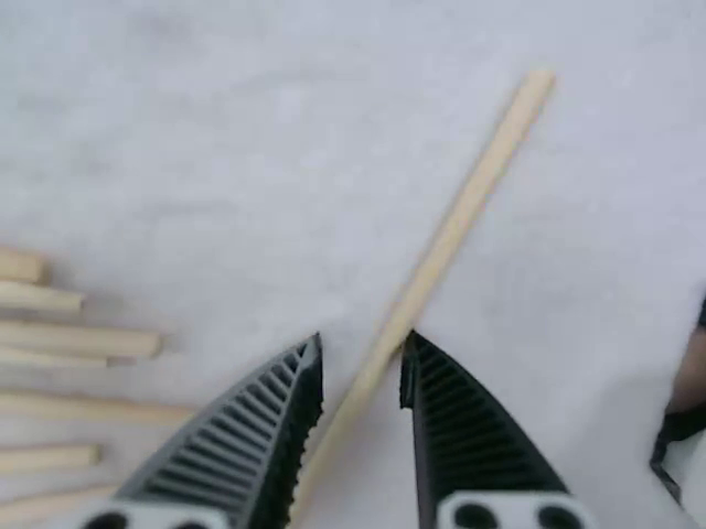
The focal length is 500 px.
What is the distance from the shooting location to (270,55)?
0.348ft

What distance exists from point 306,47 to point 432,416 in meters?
0.082

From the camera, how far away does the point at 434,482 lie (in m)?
0.088

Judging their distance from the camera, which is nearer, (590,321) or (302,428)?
(302,428)

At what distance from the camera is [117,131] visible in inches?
4.19

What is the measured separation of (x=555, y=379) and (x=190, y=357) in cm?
11.5

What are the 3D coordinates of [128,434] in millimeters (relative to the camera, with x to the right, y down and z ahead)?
(-58, 48, 137)

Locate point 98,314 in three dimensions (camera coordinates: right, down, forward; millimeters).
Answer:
(-59, 13, 122)

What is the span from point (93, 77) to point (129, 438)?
0.093m

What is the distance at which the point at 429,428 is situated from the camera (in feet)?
0.328

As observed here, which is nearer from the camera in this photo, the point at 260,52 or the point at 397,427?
the point at 260,52

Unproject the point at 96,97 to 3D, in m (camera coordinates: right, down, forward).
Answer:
(-0.050, -0.033, 0.103)

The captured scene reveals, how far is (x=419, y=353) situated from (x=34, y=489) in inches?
4.46

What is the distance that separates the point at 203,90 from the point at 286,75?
0.018 metres

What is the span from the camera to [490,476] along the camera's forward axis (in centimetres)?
8.8

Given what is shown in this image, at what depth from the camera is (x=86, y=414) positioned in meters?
0.132

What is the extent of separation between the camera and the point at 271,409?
4.21 inches

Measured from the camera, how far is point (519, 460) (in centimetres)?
9.1

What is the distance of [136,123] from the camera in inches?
4.19

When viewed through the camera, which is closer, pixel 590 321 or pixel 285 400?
pixel 285 400
